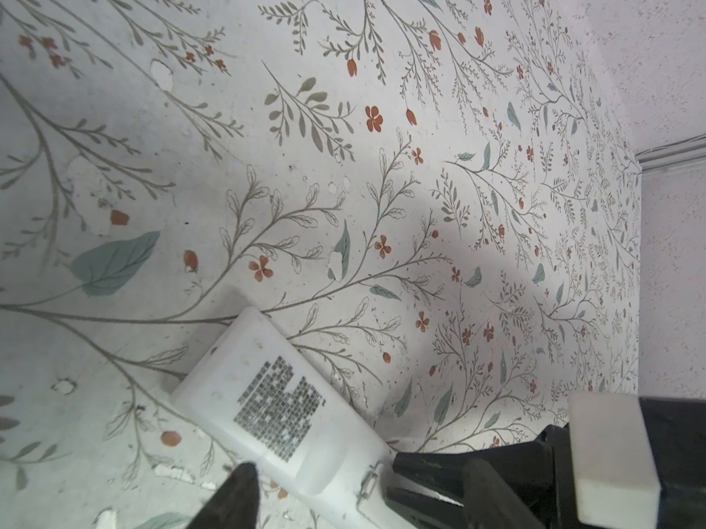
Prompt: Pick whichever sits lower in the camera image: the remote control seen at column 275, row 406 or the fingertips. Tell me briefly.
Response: In the camera image, the fingertips appear lower than the remote control seen at column 275, row 406.

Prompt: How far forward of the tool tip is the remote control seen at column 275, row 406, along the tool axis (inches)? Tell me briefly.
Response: Roughly 2.3 inches.

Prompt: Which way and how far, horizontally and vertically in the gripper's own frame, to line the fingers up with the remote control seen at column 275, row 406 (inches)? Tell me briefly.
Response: Go 1.6 inches to the left and 1.2 inches down.

